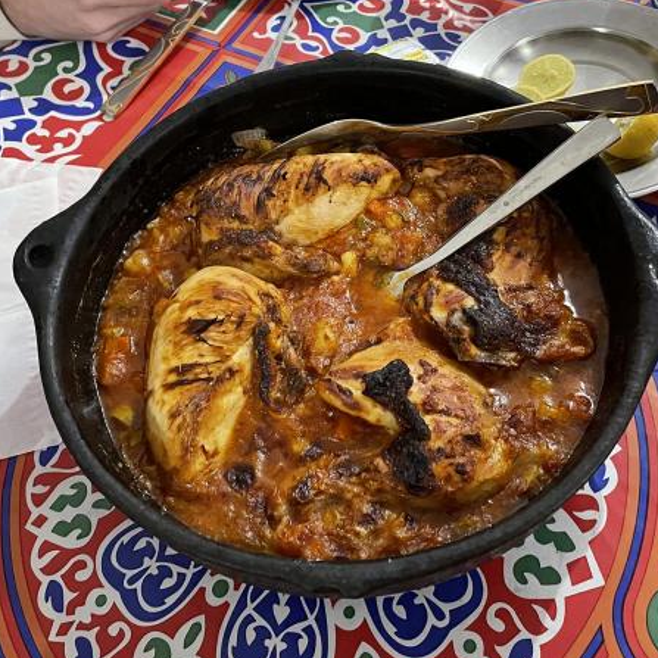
Between the charred chicken breast @ (493, 274) and the stainless steel plate @ (610, 64), the more distant from the lens is the stainless steel plate.
The distance separating the metal spoon @ (520, 193) and the charred chicken breast @ (493, 274) is roughly 4.6 centimeters.
To fit around the charred chicken breast @ (493, 274), the fingers should spread 8.4 centimeters.
